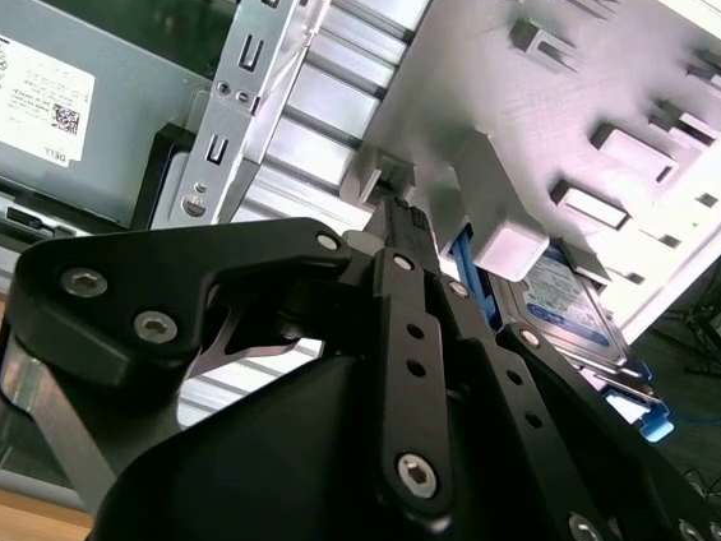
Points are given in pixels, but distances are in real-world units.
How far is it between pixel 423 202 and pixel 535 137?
0.297ft

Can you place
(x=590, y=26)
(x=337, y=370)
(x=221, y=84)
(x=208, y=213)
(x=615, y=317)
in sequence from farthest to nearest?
(x=615, y=317) → (x=590, y=26) → (x=208, y=213) → (x=221, y=84) → (x=337, y=370)

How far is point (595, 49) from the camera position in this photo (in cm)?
31.4

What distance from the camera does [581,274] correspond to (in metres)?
0.364

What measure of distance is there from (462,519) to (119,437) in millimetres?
48

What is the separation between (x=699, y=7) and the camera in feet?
0.989

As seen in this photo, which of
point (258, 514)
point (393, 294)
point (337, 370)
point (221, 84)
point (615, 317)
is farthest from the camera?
point (615, 317)

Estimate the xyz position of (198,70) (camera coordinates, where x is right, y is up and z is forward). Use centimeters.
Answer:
(-6.1, 7.5, 18.7)

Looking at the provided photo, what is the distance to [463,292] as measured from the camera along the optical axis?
0.129m

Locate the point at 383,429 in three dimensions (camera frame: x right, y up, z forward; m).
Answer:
(0.003, -0.022, 0.069)

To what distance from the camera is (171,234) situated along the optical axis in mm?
93

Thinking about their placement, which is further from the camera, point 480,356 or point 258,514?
point 480,356

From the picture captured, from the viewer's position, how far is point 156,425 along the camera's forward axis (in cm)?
7.1

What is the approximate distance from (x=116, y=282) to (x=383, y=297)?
5.0cm

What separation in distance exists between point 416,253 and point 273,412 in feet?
0.261

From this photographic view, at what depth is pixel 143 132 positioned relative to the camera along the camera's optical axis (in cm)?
19.7

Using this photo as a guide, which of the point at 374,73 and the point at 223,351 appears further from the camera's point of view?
the point at 374,73

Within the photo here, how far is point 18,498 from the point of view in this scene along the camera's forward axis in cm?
79.4

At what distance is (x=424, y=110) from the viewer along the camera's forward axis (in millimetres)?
341

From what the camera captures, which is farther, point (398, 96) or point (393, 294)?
point (398, 96)

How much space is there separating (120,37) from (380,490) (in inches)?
7.31

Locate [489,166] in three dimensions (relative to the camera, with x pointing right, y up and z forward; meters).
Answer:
(0.077, 0.062, 0.298)

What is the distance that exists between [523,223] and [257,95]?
0.132 m
